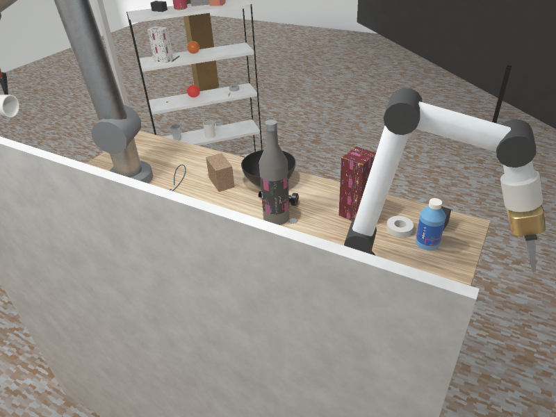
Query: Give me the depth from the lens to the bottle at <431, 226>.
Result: I'd say 1136 mm.
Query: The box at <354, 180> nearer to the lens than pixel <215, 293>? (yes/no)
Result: no
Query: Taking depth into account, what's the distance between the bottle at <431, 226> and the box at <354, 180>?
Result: My estimate is 227 mm.
